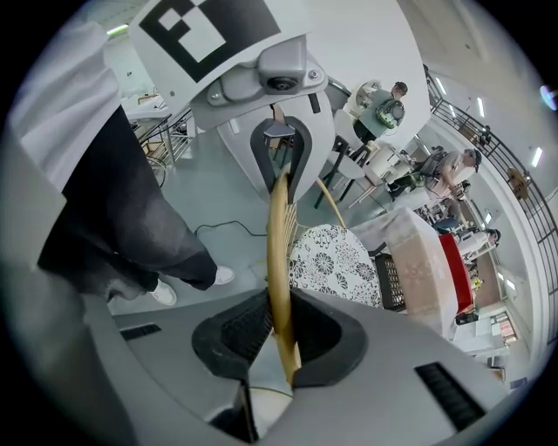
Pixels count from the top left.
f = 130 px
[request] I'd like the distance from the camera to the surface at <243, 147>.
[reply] 10.0cm
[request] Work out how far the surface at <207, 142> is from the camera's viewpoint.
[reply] 117.9cm
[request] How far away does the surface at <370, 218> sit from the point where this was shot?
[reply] 156.4cm
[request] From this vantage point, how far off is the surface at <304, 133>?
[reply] 9.4cm
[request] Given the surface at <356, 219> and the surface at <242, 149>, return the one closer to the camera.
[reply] The surface at <242, 149>
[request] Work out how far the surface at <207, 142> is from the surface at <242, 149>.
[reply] 155.2cm
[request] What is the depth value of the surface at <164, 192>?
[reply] 78.8cm
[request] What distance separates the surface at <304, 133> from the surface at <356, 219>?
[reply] 157.9cm
